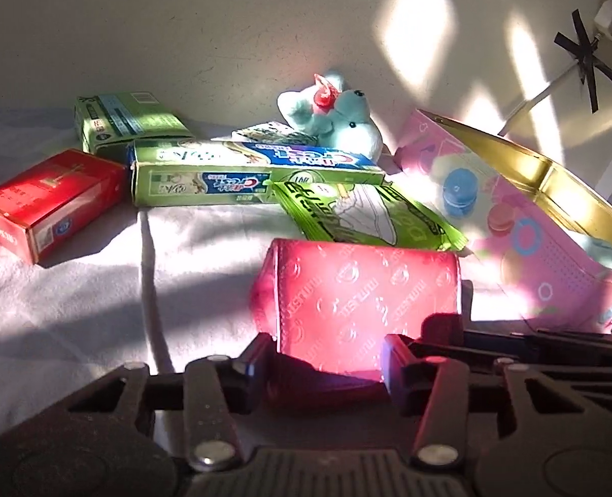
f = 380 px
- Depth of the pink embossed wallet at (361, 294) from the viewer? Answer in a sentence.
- Looking through the camera, the pink embossed wallet at (361, 294) is about 15.3 cm away.
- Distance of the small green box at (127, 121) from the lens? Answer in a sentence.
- The camera is separated from the small green box at (127, 121) by 25.3 cm.
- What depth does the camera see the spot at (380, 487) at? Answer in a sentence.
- The range from the camera to the spot at (380, 487) is 5.0 cm.
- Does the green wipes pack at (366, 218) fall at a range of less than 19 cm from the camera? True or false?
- False
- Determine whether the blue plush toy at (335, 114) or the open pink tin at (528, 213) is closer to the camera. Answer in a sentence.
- Depth-wise, of the blue plush toy at (335, 114) and the open pink tin at (528, 213), the nearer is the open pink tin.
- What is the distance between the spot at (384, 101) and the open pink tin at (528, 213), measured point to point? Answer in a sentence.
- distance from the spot at (384, 101) to the open pink tin at (528, 213) is roughly 23.3 cm
